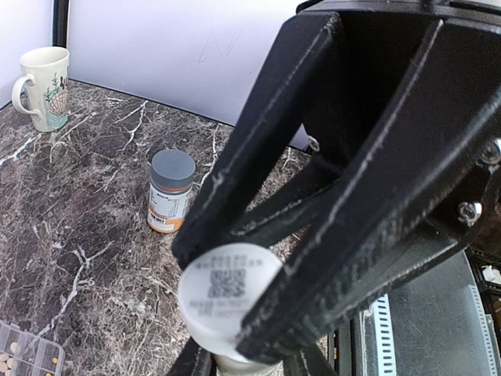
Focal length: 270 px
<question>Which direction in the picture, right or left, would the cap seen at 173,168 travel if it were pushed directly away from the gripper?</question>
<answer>left</answer>
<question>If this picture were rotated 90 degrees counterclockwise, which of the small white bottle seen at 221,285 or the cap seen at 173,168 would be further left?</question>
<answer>the cap</answer>
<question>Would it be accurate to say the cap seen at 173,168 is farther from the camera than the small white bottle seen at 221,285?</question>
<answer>yes</answer>
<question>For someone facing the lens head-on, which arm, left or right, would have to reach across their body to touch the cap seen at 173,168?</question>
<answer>left</answer>
